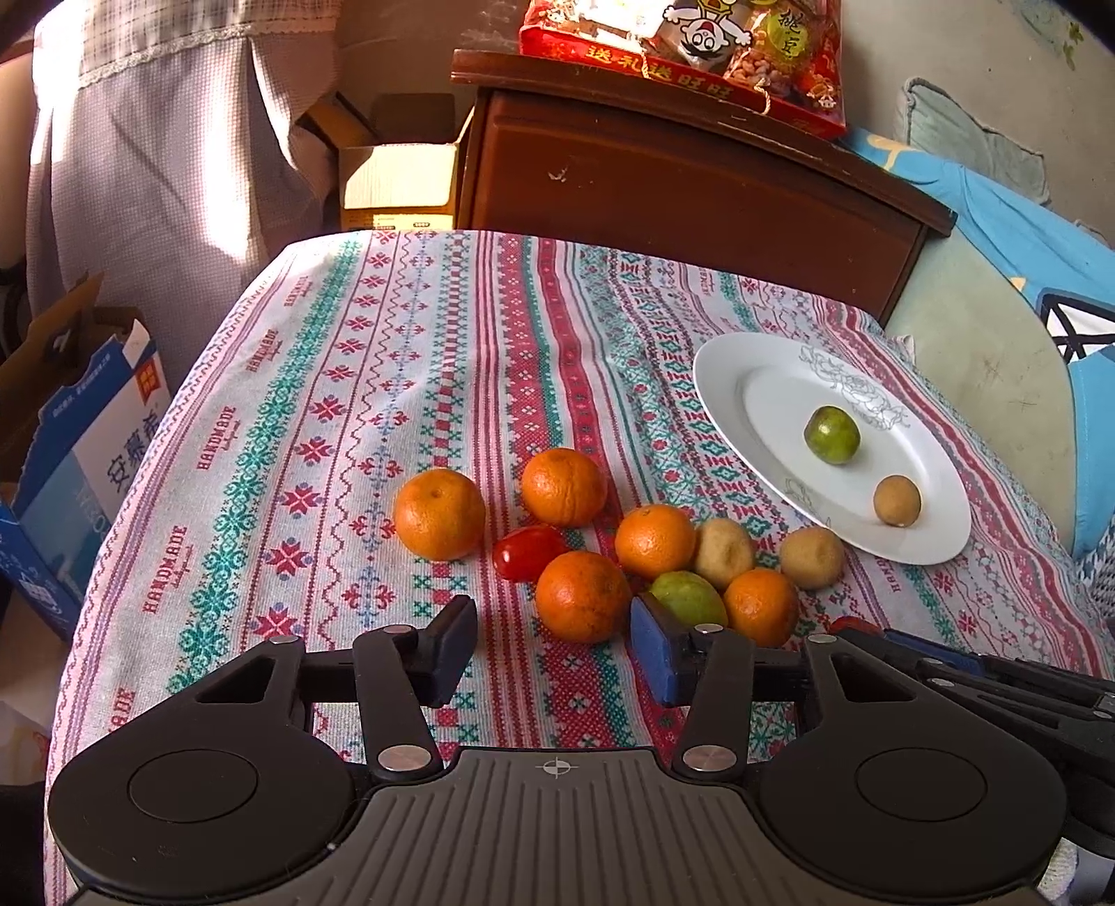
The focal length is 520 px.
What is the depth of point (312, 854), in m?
0.040
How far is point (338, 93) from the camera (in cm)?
57.7
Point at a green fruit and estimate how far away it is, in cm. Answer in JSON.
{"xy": [830, 432], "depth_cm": 26.3}
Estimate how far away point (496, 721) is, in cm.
14.5
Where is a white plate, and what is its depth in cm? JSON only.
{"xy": [760, 385], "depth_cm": 31.3}
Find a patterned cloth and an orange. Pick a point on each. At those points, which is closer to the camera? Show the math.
Patterned cloth: pixel (373, 359), depth ≈ 26.4 cm
Orange: pixel (439, 507), depth ≈ 17.2 cm
Comparison: 17.2 < 26.4
Closer: orange
